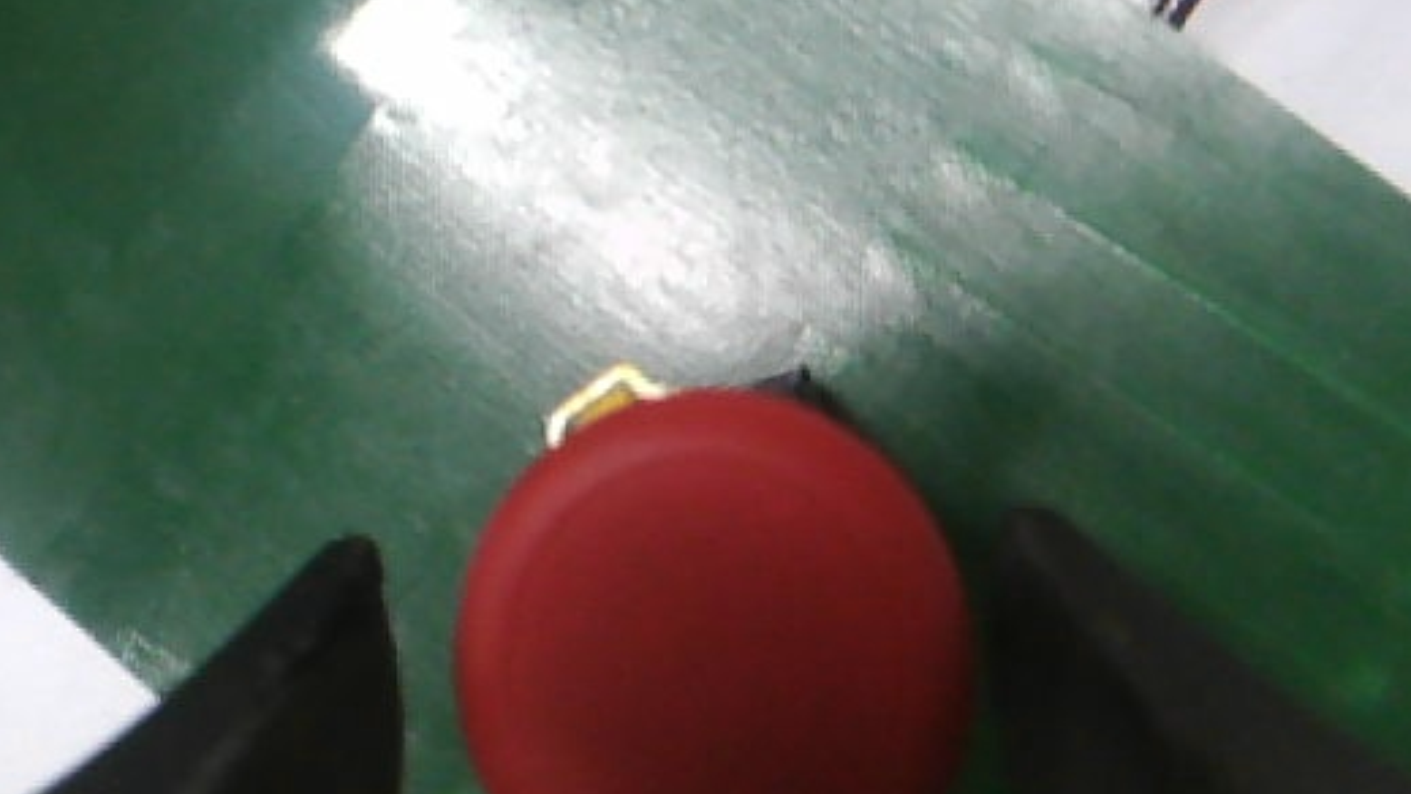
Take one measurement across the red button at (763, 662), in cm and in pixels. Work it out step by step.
True size ≈ 4.1 cm
Endpoints: (458, 662), (971, 662)
Apparent size = 971 - 458 = 513 px
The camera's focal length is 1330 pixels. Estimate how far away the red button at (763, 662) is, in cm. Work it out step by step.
Distance = focal length · true size / apparent size = 1330 · 4.1 / 513 = 10.6 cm
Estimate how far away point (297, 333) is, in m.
0.18
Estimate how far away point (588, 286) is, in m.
0.17
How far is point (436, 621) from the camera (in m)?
0.17
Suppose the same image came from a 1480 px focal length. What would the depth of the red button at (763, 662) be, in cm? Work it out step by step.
Distance = focal length · true size / apparent size = 1480 · 4.1 / 513 = 11.8 cm
